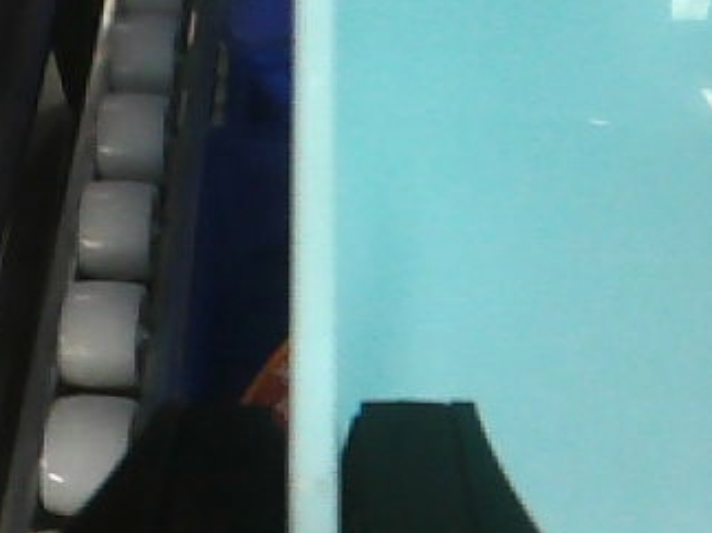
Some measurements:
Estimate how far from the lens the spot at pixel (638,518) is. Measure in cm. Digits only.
20.3

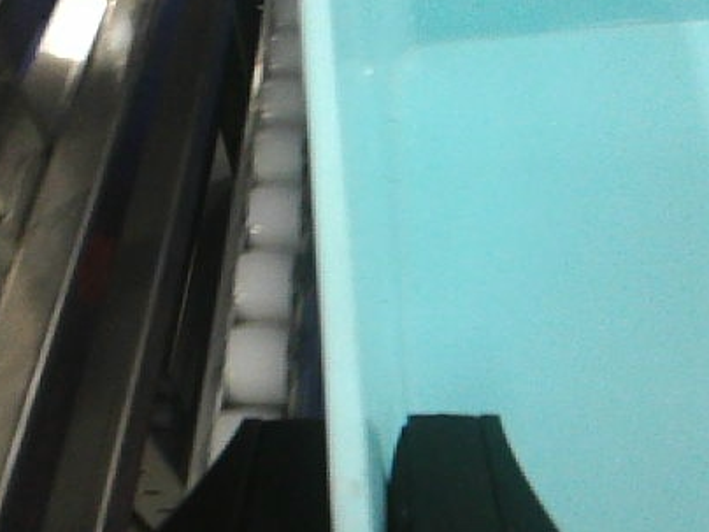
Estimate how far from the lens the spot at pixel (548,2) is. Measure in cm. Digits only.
21.7

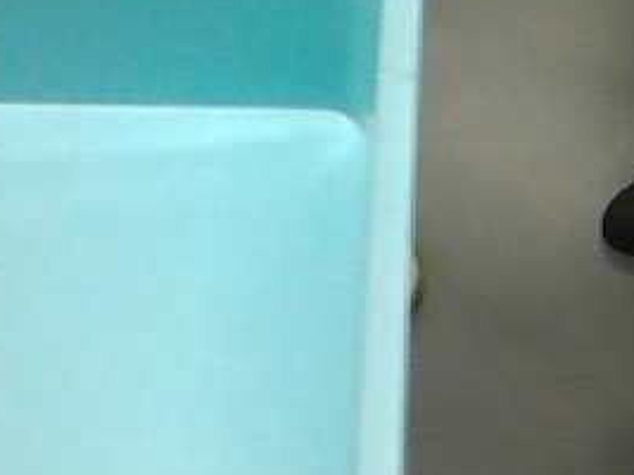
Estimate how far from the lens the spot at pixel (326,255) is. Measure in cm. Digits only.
22.9

